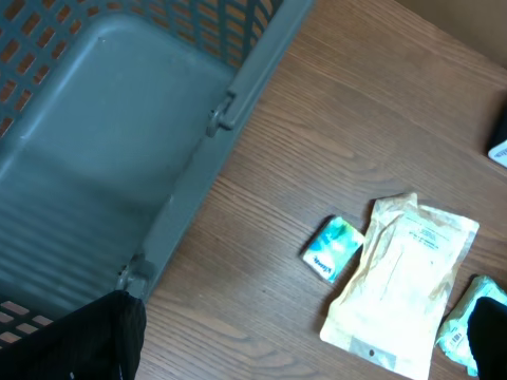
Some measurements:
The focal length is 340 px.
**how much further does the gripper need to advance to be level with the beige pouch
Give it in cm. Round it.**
~25 cm.

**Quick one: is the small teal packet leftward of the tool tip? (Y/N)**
N.

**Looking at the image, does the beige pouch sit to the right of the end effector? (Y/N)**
Y.

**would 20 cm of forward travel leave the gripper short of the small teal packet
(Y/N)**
Y.

